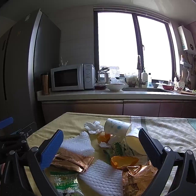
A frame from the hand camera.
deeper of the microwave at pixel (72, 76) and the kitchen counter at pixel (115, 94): The microwave
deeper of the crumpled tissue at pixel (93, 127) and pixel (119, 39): Pixel (119, 39)
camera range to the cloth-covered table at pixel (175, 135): 24.3 cm
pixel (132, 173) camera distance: 12.2 cm
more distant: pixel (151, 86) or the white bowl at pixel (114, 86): Pixel (151, 86)
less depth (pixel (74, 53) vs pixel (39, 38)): Pixel (39, 38)
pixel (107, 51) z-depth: 126.8 cm
